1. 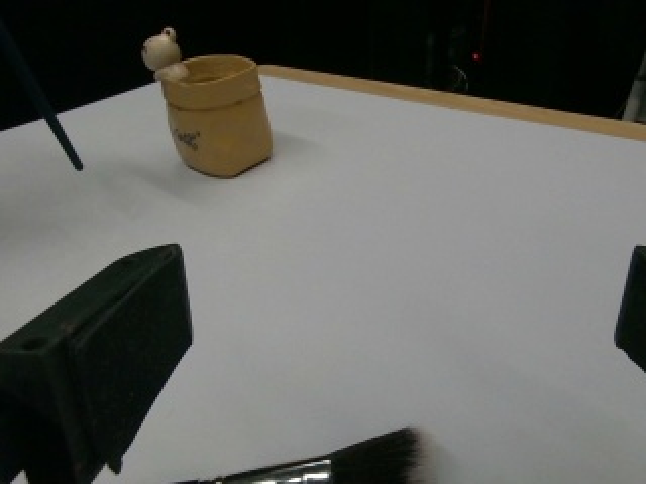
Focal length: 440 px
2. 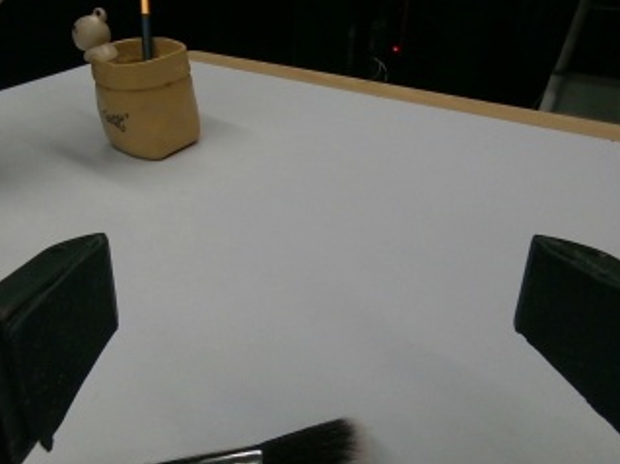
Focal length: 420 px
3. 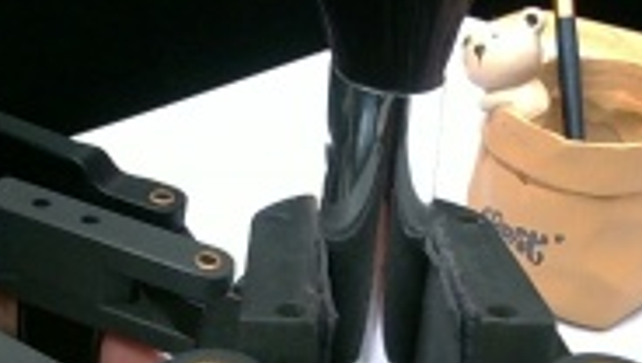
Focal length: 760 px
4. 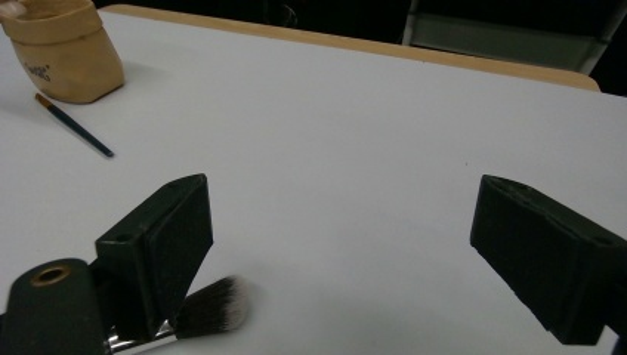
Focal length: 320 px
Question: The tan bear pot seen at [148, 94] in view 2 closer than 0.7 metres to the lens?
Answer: Yes.

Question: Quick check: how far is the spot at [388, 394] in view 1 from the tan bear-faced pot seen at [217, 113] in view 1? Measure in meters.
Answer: Around 0.241 metres.

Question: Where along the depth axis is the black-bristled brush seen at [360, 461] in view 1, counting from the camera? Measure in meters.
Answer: 0.146 metres.

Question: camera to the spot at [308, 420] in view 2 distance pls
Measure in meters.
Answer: It's about 0.159 metres away.

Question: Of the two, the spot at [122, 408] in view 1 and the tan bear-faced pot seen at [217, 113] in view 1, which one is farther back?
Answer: The more distant is the tan bear-faced pot seen at [217, 113] in view 1.

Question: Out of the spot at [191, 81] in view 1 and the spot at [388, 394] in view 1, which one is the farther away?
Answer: The spot at [191, 81] in view 1, it's more distant.

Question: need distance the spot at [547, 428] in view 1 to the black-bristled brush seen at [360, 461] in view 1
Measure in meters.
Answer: It's about 0.074 metres.

